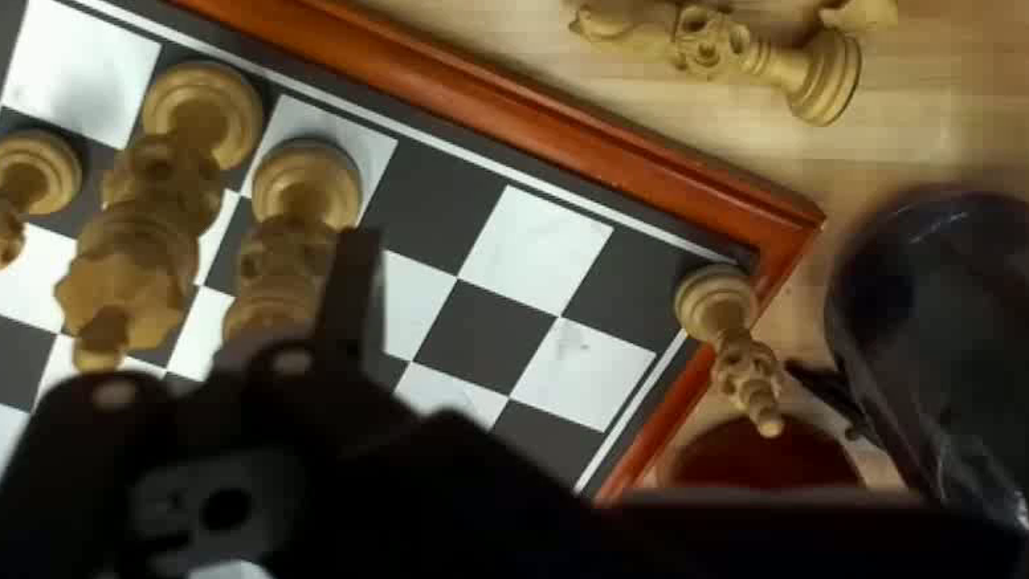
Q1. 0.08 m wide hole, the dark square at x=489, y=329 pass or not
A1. Yes

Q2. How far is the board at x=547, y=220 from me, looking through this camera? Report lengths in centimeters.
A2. Roughly 32.5 cm.

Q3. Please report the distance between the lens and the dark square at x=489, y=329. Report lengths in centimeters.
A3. It's about 34.3 cm away.

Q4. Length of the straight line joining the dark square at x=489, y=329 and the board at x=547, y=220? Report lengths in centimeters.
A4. Around 4.8 cm, point to point.

